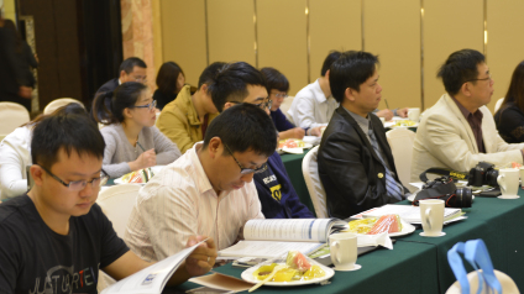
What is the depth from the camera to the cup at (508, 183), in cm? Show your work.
Opposite edges: (508, 168), (508, 198)
True size across the view ≈ 11.7 cm
Size in pixels = 198 − 168 = 30 px
Focal length ≈ 1040 px
Depth = focal length × true size / size in pixels = 1040 × 11.7 / 30 = 405.6 cm
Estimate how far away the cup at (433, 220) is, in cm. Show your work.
Opposite edges: (431, 199), (431, 236)
True size across the view ≈ 12.5 cm
Size in pixels = 236 − 199 = 37 px
Depth = focal length × true size / size in pixels = 1040 × 12.5 / 37 = 351.4 cm
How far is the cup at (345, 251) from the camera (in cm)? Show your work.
Opposite edges: (345, 232), (345, 270)
True size across the view ≈ 11.3 cm
Size in pixels = 270 − 232 = 38 px
Depth = focal length × true size / size in pixels = 1040 × 11.3 / 38 = 309.3 cm
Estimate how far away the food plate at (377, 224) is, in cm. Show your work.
Opposite edges: (348, 226), (414, 226)
True size across the view ≈ 22.1 cm
Size in pixels = 414 − 348 = 66 px
Depth = focal length × true size / size in pixels = 1040 × 22.1 / 66 = 348.2 cm
